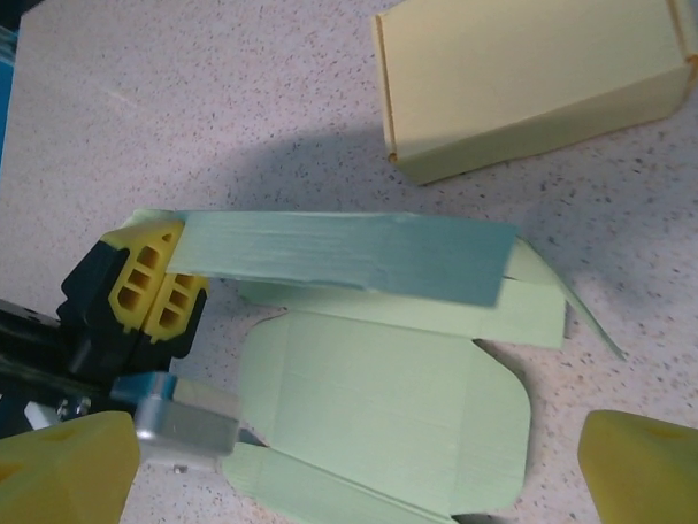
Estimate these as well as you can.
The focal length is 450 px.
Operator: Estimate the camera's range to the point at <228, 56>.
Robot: 41.6 centimeters.
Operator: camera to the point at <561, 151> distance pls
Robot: 25.6 centimeters.
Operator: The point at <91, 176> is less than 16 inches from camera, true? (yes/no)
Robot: No.
